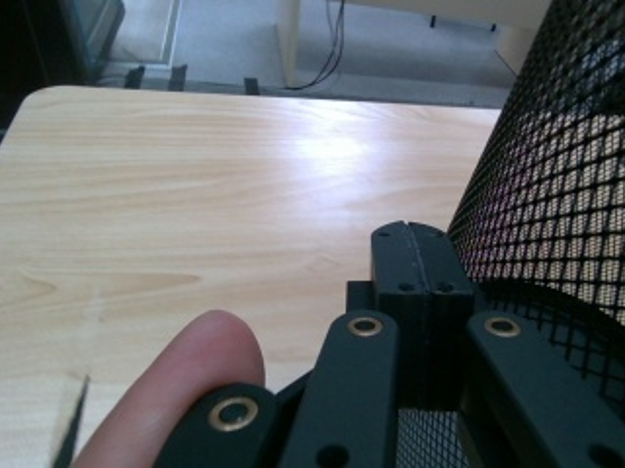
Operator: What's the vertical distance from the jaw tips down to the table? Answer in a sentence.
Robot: I'd estimate 13.0cm.
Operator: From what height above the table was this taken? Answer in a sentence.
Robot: The camera is at 21.5cm.
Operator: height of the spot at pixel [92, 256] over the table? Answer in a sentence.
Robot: It's 0.0cm up.
